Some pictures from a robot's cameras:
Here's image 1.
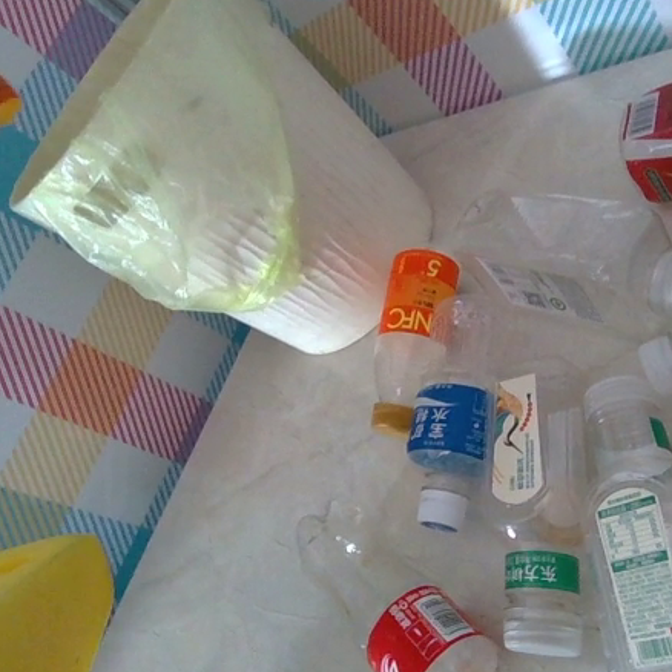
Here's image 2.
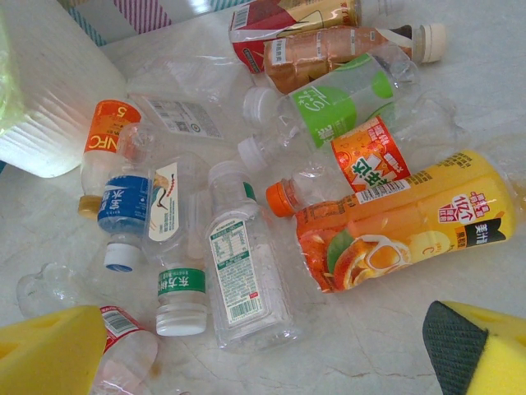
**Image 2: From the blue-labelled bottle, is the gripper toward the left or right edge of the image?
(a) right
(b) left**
a

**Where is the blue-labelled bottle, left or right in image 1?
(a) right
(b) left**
a

